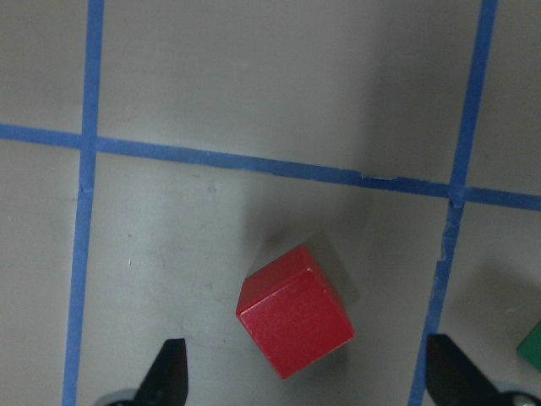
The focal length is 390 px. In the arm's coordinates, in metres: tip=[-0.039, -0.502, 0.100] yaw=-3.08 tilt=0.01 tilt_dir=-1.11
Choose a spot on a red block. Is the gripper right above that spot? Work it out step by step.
Red block: pixel (290, 308)
Spot straight below the gripper: (297, 301)
Error right in the picture ≈ -0.003 m
Error up in the picture ≈ -0.004 m
Picture right, in the arm's axes = (cos(yaw), sin(yaw)) = (cos(-3.08), sin(-3.08)) = (-0.998, -0.062)
Picture up, in the arm's axes = (-sin(yaw), cos(yaw)) = (0.062, -0.998)
Move = error right · picture right + error up · picture up = -0.003 · (-0.998, -0.062) + (-0.004) · (0.062, -0.998) = (0.003, 0.004) m
Target = tip + move = (-0.039, -0.502) + (0.003, 0.004) = (-0.036, -0.498) m
Distance to move = √(0.003² + 0.004²) = 0.005 m
Lined up (within 0.02 m)? 0.005 < 0.02, so yes
